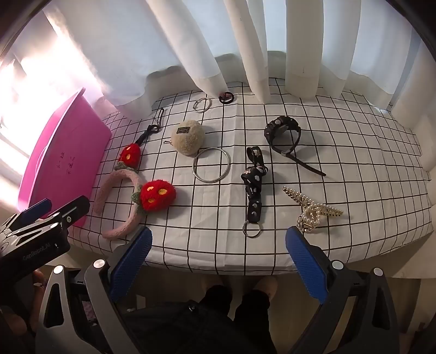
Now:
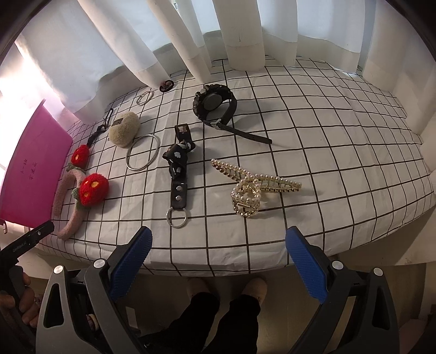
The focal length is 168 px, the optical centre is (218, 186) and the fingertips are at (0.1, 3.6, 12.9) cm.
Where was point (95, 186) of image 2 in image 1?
[163, 193]
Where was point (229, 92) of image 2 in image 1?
[297, 126]
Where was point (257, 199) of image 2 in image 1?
[317, 221]
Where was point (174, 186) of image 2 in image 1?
[251, 204]
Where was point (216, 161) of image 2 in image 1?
[286, 187]
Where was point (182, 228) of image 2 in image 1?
[256, 238]
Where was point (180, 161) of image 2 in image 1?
[257, 182]
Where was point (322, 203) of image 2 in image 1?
[352, 225]
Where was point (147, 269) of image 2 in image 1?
[215, 270]
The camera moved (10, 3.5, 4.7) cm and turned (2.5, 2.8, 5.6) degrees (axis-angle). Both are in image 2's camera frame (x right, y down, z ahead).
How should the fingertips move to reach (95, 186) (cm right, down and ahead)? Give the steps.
In image 1: (163, 193)
Lens distortion: too large to triangulate
Depth ≈ 22.4 cm
Right of the camera ≈ -20.6 cm
Down from the camera ≈ 0.0 cm
From the fingertips = (right, down, depth) − fingertips = (-20.6, 0.0, 22.4) − (0.1, 3.6, 12.9) = (-20.7, -3.6, 9.5) cm
Would closing now pinch that exact spot? no
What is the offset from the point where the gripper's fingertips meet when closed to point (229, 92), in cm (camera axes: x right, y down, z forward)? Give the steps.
In image 1: (297, 126)
Lens distortion: too large to triangulate
Depth ≈ 22.1 cm
Right of the camera ≈ 1.6 cm
Down from the camera ≈ -14.0 cm
From the fingertips = (right, down, depth) − fingertips = (1.6, -14.0, 22.1) − (0.1, 3.6, 12.9) = (1.5, -17.6, 9.2) cm
Would closing now pinch that exact spot? no
